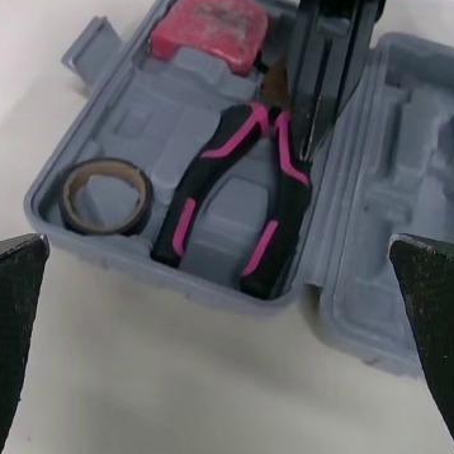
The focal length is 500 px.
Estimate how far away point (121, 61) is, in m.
0.266
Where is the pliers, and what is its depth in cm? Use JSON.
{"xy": [245, 123], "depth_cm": 24.4}
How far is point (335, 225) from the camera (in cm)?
21.7
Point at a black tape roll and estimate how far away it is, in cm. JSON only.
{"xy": [107, 168], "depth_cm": 23.3}
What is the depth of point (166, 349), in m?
0.195
